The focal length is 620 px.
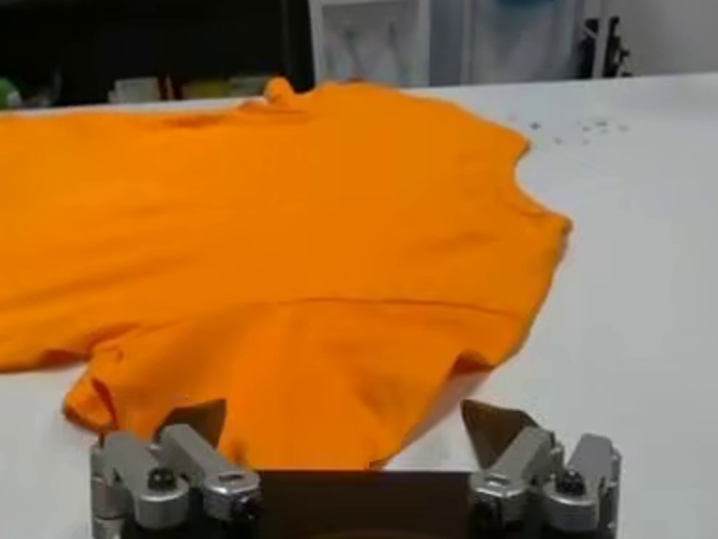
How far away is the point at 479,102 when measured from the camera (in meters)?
0.613

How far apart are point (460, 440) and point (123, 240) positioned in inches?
9.77

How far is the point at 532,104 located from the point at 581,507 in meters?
0.516

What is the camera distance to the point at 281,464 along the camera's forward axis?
0.703 ft

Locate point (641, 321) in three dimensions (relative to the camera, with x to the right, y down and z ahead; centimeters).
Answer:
(12.7, 2.3, 28.7)

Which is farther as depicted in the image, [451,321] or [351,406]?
[451,321]

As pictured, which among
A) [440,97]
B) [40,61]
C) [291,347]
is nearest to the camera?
[291,347]

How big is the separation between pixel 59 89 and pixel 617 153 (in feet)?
6.483

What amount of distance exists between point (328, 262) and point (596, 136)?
11.35 inches

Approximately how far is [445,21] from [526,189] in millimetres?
1607

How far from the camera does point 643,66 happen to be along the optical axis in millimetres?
1917

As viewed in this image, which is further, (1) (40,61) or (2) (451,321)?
(1) (40,61)

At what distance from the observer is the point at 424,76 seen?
63.64 inches

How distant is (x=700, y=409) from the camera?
0.781 ft

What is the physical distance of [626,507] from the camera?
0.659 ft

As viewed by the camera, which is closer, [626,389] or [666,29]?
[626,389]

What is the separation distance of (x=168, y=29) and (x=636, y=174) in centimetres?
180.9

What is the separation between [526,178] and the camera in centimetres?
44.2

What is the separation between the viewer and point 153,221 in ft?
1.309

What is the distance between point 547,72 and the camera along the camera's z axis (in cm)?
194.2

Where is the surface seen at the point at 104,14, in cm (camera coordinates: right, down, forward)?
(-80.8, -81.0, 189.3)

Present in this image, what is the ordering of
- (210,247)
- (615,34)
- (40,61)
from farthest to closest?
1. (40,61)
2. (615,34)
3. (210,247)

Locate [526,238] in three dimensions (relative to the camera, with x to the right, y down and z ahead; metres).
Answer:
(0.093, -0.017, 0.352)
